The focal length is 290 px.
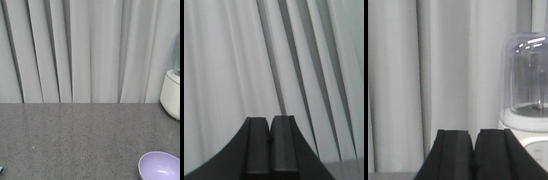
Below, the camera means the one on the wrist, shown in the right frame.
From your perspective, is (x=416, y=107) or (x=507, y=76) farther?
(x=416, y=107)

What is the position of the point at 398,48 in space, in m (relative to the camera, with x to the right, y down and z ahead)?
(-0.152, -0.105, 0.742)

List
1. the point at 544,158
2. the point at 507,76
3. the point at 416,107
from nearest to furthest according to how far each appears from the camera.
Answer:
the point at 544,158, the point at 507,76, the point at 416,107

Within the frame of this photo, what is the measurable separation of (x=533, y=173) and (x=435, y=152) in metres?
0.033

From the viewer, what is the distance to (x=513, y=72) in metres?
0.688

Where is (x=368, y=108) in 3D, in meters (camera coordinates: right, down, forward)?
(-0.231, 0.047, 0.769)

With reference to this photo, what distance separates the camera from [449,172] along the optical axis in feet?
0.285

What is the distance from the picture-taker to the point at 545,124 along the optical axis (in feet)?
1.951

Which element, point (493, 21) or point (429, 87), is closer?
point (493, 21)

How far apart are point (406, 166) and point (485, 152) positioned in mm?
732

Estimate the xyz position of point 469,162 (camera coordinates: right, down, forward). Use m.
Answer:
(0.004, 0.023, 0.091)

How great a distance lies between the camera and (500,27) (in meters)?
0.719

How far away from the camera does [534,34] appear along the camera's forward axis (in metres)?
0.610

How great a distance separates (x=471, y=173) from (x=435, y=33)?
0.670m

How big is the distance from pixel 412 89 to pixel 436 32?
0.158 m

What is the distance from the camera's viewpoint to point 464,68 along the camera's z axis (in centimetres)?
76.2

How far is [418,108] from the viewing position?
76.4 centimetres

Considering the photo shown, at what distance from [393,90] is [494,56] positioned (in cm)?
27.7

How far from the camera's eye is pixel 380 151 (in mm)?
801

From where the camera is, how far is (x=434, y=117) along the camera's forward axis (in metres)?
0.757

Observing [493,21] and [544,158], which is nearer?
[544,158]

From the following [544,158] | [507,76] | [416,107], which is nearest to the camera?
[544,158]

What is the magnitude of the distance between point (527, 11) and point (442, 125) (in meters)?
0.372
